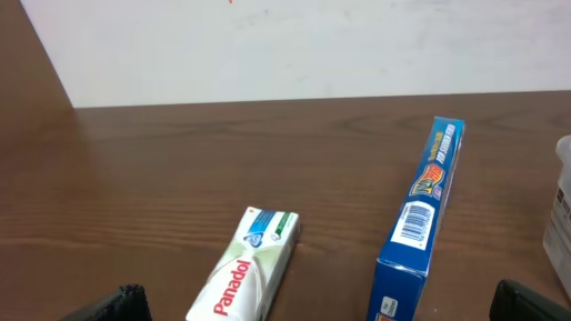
* **Euclidean distance the white Panadol box @ (244, 278) to the spot at (384, 256):** 131 mm
* **the white wall @ (320, 33) z-depth:** 556 mm
* **proximity winner the spot at (557, 41) vs the white Panadol box @ (244, 278):** the white Panadol box @ (244, 278)
